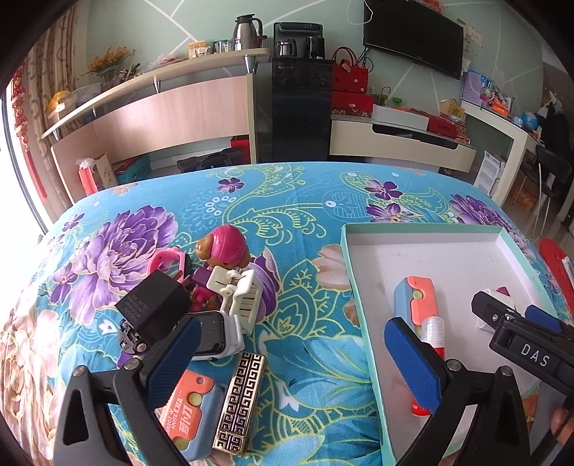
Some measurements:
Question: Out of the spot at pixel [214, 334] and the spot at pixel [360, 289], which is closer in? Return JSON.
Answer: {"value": "spot at pixel [214, 334]"}

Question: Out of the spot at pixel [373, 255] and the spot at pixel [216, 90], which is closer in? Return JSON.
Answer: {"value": "spot at pixel [373, 255]"}

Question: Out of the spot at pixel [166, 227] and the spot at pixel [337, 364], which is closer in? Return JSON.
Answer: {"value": "spot at pixel [337, 364]"}

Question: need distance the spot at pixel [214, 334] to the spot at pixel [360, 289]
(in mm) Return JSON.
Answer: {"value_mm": 137}

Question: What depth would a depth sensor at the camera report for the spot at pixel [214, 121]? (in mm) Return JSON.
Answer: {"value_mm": 1122}

